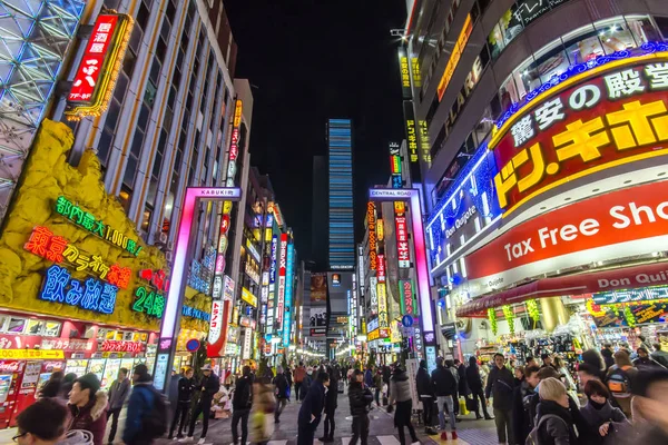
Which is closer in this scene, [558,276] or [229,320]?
[558,276]

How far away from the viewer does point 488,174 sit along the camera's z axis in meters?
14.3

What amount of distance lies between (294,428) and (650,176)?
13489mm

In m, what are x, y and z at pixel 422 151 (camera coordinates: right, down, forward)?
(7.64, -6.10, 28.80)

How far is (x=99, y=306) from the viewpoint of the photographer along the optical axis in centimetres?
1363

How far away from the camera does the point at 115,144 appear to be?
15805 mm

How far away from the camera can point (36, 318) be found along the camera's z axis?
11.5 m

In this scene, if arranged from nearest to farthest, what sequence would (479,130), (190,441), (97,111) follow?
(190,441)
(97,111)
(479,130)

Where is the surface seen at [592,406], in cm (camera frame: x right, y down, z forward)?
(291, 207, 375)

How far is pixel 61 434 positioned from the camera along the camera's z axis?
238cm

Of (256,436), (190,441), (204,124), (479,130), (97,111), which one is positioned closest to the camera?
(256,436)

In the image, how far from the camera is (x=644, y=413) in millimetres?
2582

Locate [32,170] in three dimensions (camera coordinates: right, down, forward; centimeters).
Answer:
(-941, -162, 1042)

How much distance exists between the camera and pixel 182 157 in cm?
2348

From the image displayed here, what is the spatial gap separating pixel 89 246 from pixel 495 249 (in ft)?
53.8

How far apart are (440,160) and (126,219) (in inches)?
791

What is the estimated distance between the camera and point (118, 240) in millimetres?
14617

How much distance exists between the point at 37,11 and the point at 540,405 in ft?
56.7

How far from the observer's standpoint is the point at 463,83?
20.4m

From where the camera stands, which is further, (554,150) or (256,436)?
(554,150)

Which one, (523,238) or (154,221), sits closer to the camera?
(523,238)

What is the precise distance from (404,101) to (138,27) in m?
22.4

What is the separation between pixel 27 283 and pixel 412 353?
24.0 meters
